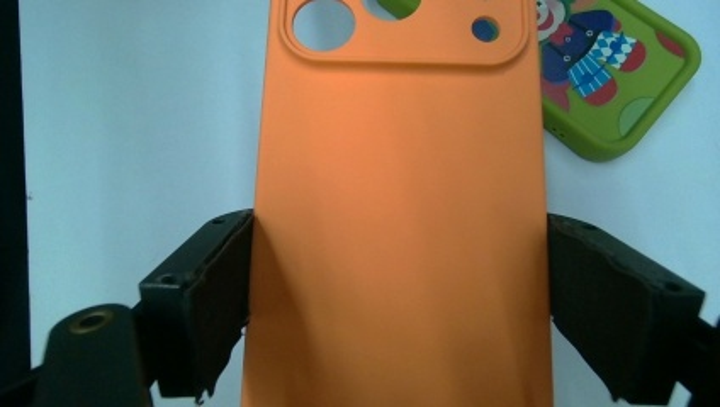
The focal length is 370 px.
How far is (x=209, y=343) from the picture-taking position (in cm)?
6.2

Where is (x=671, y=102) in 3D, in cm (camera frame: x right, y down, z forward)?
(15.0, -4.9, 17.6)

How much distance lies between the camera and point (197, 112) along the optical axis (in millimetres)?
178

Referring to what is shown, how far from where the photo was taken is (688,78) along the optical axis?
0.17 metres

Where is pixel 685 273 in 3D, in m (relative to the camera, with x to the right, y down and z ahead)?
(0.140, 0.030, 0.158)

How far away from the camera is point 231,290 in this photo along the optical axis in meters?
0.07

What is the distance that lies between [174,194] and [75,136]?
0.06 meters

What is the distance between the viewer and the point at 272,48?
0.09 m

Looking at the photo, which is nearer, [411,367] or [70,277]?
[411,367]

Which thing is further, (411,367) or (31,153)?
(31,153)

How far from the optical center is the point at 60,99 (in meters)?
0.18

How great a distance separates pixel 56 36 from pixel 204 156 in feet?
0.35

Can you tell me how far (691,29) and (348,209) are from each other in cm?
21.8

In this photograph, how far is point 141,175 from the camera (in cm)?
17.1

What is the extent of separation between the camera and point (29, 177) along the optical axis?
0.17 meters

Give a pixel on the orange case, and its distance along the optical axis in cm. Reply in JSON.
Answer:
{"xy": [399, 211], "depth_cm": 8.1}

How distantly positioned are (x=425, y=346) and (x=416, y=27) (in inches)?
2.84

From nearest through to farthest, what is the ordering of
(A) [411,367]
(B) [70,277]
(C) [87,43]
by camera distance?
(A) [411,367]
(B) [70,277]
(C) [87,43]
